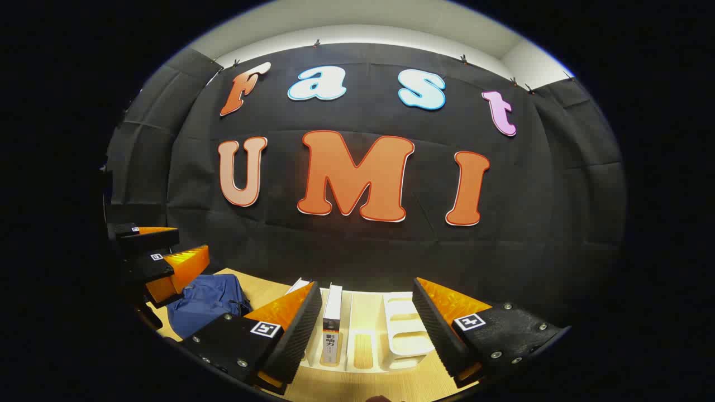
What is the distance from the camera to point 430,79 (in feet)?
1.573

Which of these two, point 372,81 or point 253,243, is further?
point 253,243

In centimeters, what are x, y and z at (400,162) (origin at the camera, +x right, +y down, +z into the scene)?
(12.4, -15.2, 51.7)

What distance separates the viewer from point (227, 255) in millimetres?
626

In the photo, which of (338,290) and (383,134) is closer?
(338,290)

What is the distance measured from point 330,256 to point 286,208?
247 millimetres

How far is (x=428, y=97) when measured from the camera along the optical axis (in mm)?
491

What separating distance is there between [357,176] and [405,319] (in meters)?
0.465

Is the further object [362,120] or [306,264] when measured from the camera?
[306,264]

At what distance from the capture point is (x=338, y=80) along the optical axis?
0.506 m

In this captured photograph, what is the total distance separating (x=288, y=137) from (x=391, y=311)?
2.151ft

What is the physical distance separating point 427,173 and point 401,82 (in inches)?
15.77

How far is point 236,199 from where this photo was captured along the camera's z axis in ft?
1.899

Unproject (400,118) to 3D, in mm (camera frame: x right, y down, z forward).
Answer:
(133, -322, 504)

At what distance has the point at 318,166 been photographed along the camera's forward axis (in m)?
0.533

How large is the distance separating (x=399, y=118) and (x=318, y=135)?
0.874 ft

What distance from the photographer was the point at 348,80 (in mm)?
498

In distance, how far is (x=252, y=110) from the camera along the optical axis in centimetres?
51.5

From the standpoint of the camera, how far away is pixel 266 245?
61.8cm

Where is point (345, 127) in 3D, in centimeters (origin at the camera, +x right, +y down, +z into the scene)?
(-4.5, -28.3, 51.5)

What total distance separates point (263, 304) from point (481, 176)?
0.936 metres
